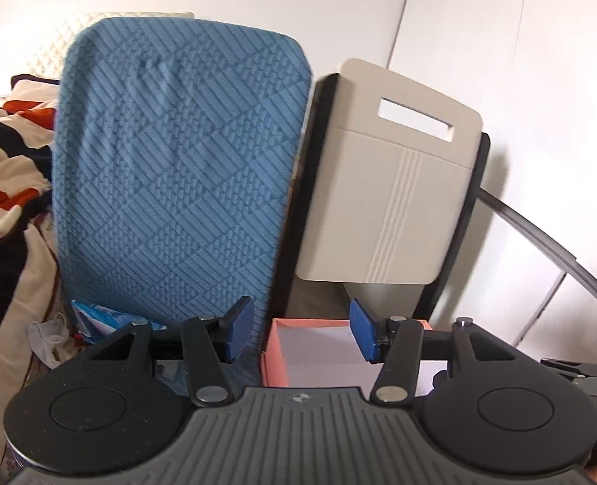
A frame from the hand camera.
[request] Tell me which of pixel (342, 277) and pixel (121, 65) sits nearer to the lens. Answer in a sentence.
[reply] The nearer one is pixel (121, 65).
[request] Can you tell how far pixel (185, 148) is from the camera, in meters? Tell me briefly.
[reply] 0.364 m from the camera.
[request] From the camera, how far is pixel (553, 132), in meters? Tell me briefly.
[reply] Estimated at 0.417 m.
[request] Give the depth of pixel (135, 279) relative to the camera. In meters, please. Answer in a sentence.
[reply] It's roughly 0.424 m from the lens.
[request] Could you estimate how far pixel (390, 60) is from the camera, in meters? Answer in a sentence.
[reply] The depth is 1.125 m.
[request] What's the distance to pixel (161, 454) from the camera position, in meters? Tell me briefly.
[reply] Around 0.040 m.
